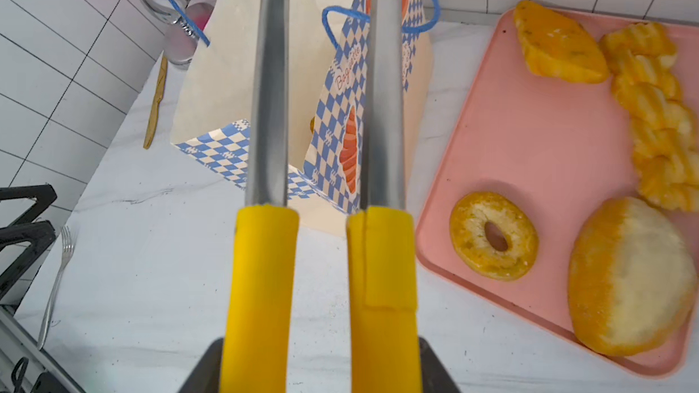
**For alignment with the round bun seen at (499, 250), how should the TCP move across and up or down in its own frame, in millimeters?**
208 mm to the right / 218 mm down

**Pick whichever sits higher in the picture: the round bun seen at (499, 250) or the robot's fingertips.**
the round bun seen at (499, 250)

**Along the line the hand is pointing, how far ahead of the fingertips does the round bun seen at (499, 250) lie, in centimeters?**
28.5 cm

